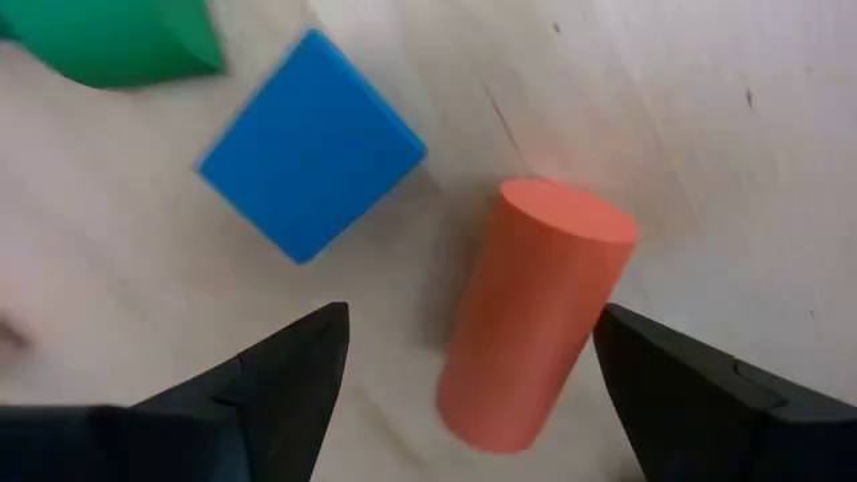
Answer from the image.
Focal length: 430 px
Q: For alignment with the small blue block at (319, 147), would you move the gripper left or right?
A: From what I can see, left.
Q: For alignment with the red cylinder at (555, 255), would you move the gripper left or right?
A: From what I can see, right.
